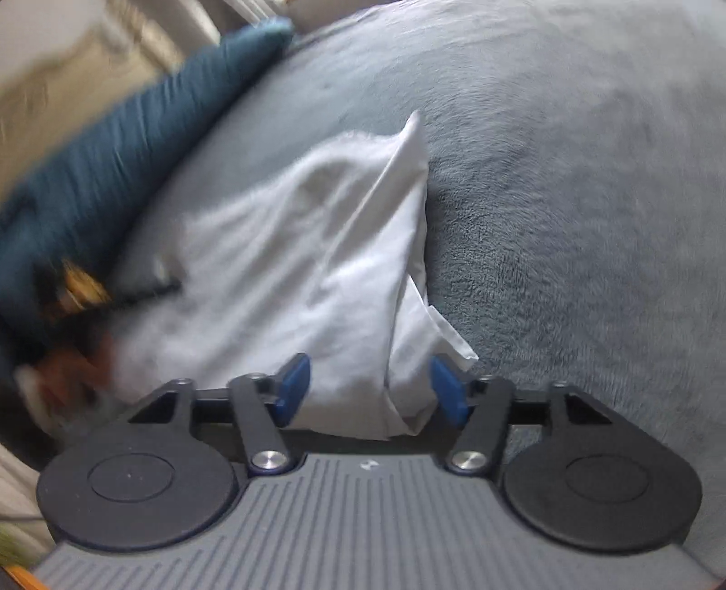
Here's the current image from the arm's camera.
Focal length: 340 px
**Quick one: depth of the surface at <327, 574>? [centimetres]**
approximately 3.2 centimetres

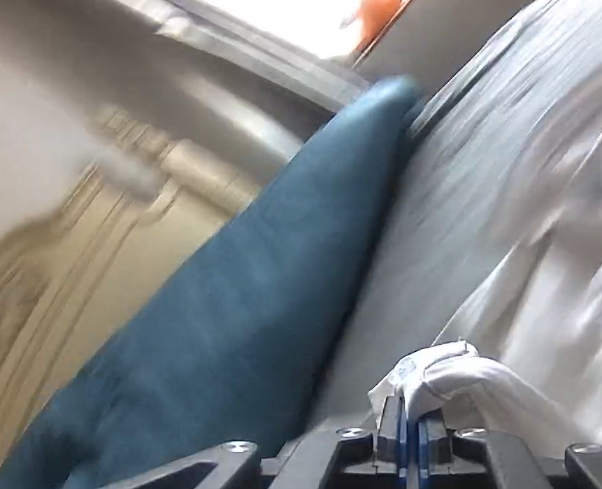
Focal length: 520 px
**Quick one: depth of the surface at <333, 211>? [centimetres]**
approximately 90.6 centimetres

